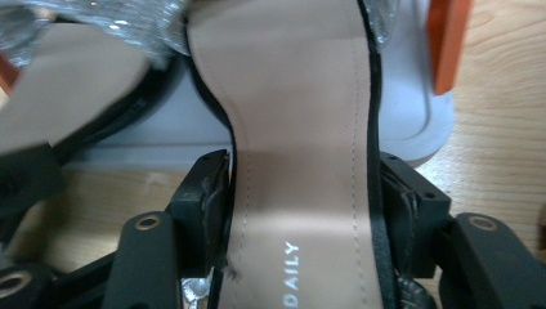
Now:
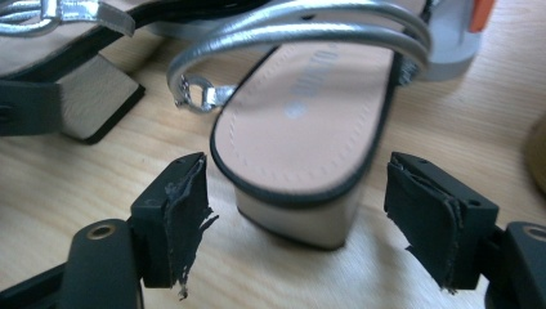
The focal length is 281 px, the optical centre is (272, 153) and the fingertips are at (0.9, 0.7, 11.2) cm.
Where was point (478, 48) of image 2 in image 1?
[452, 122]
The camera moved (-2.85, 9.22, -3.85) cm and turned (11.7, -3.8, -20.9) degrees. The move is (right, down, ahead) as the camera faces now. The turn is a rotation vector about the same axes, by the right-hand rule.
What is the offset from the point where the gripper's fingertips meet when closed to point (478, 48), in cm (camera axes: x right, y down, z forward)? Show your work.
Match in image 1: (452, 122)
Lens distortion: small
Without the rotation = (452, 122) rotated by (-11.7, 3.8, 20.9) degrees = (472, 253)
Parallax in y = 253 - 48 = 205 px
Pixels from centre = 253 - 153 = 100 px
Depth = (focal length * move down - pixels from centre * move ahead) / parallax = (281 * 9.22 - 100 * (-3.85)) / 205 = (2590.82 - (-385)) / 205 = 2975.82 / 205 = 14.5 cm
Right of the camera: about 10.8 cm
Down from the camera: about -5.5 cm
Offset = (right, down, depth) - fingertips = (10.8, -5.5, 14.5) - (0.9, 0.7, 11.2) = (9.9, -6.2, 3.3) cm
Between the fingers? no
